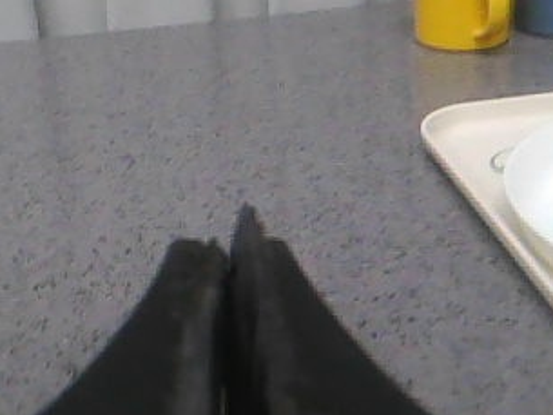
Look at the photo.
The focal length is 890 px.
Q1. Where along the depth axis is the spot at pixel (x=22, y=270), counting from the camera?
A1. Depth: 0.409 m.

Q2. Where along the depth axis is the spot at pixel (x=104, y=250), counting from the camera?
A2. Depth: 0.421 m.

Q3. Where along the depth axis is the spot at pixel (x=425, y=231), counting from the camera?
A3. Depth: 0.421 m.

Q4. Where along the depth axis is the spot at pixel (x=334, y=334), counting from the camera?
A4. Depth: 0.095 m.

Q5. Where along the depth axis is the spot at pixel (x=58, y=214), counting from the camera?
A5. Depth: 0.454 m.

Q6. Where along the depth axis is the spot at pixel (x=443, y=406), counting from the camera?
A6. Depth: 0.320 m.

